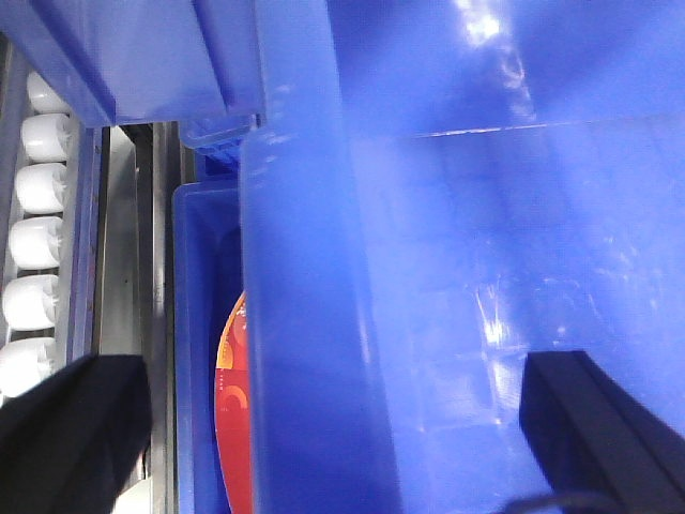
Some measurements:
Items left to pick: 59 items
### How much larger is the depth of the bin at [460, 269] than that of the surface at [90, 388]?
By about 184 mm.

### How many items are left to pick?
There are 59 items left to pick.

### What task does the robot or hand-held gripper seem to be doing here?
It seems to be reaching into or handling blue plastic bins, though the exact task isn't clear.

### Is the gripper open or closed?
The gripper is open, with its two dark fingers wide apart.

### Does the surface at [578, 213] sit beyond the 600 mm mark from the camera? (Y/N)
N

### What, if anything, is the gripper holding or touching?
Nothing can be seen held between the gripper's dark fingers.

